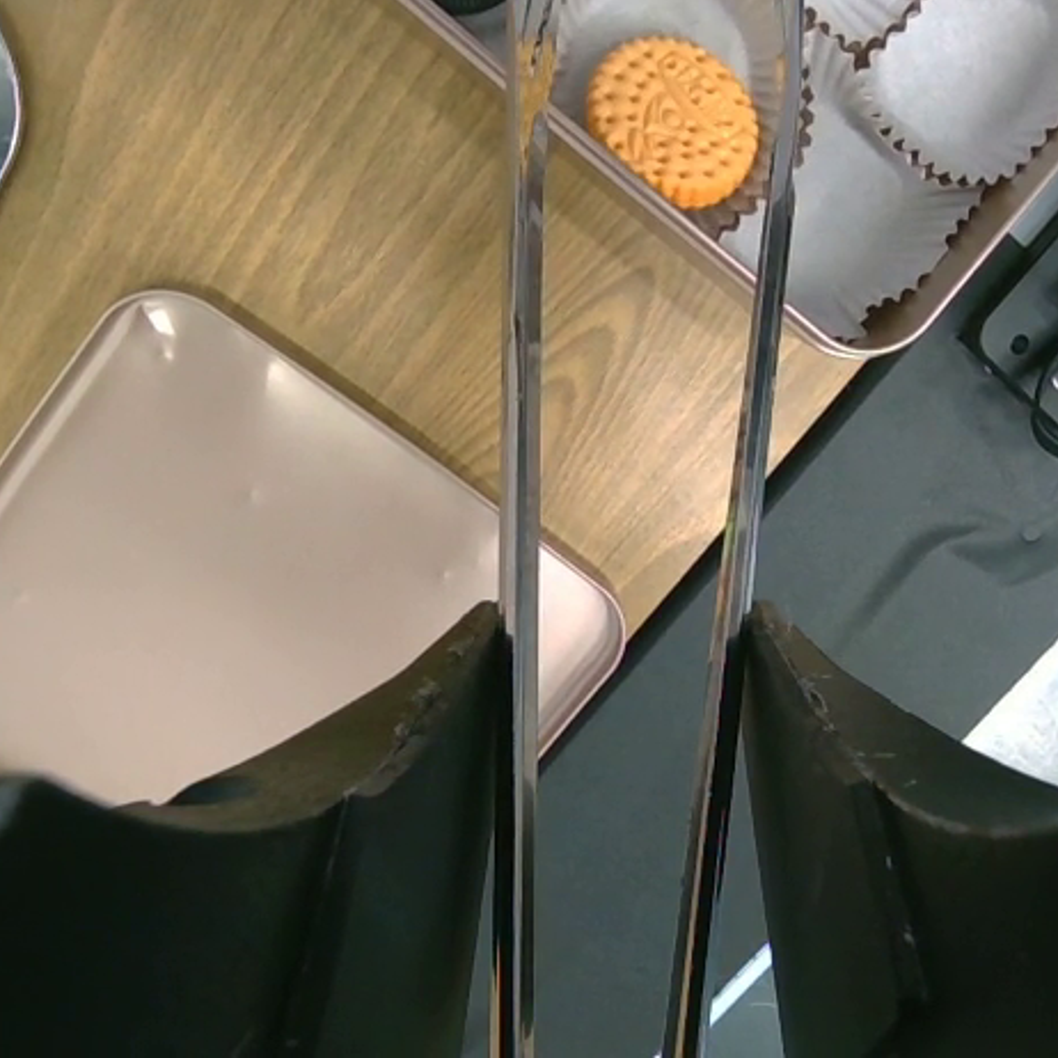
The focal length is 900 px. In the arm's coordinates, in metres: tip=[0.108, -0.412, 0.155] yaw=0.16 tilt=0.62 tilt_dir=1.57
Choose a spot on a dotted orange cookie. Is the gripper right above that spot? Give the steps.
Dotted orange cookie: pixel (667, 108)
Where the gripper would land: (575, 451)
Gap right in the picture ≈ 0.026 m
Gap up in the picture ≈ 0.097 m
Picture right, in the arm's axes = (cos(yaw), sin(yaw)) = (cos(0.16), sin(0.16)) = (0.987, 0.159)
Picture up, in the arm's axes = (-sin(yaw), cos(yaw)) = (-0.159, 0.987)
Move = gap right * picture right + gap up * picture up = 0.026 * (0.987, 0.159) + 0.097 * (-0.159, 0.987) = (0.010, 0.100) m
Target = tip + move = (0.108, -0.412) + (0.010, 0.100) = (0.118, -0.312) m
Distance to move = sqrt(0.010^2 + 0.100^2) = 0.100 m
Lined up (within 0.02 m)? 0.100 >= 0.02, so no
